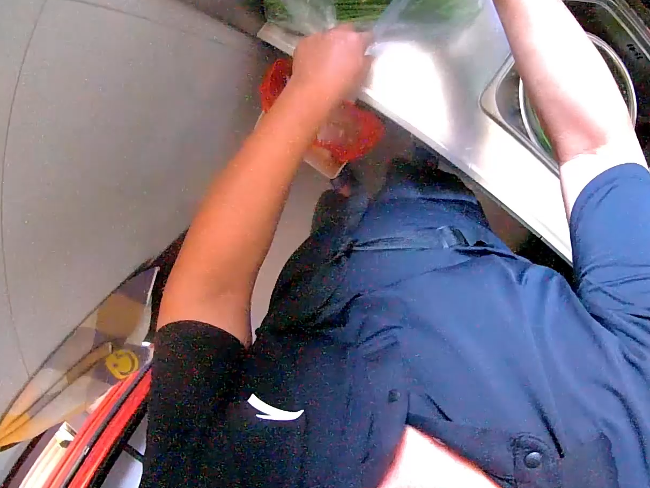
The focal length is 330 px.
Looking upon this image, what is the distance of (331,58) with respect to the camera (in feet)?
1.065

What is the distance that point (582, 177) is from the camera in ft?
0.719

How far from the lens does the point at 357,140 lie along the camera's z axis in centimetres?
65.2

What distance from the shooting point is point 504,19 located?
218 mm

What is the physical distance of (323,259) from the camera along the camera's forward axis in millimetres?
323

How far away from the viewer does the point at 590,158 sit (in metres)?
0.208

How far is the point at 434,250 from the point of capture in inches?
11.48

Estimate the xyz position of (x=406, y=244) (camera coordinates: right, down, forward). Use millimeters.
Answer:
(76, 1, 305)

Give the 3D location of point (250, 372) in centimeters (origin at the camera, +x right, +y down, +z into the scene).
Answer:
(-5.9, 9.7, 23.4)

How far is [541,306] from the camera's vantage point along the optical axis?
195 millimetres

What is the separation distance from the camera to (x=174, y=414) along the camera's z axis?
246 mm
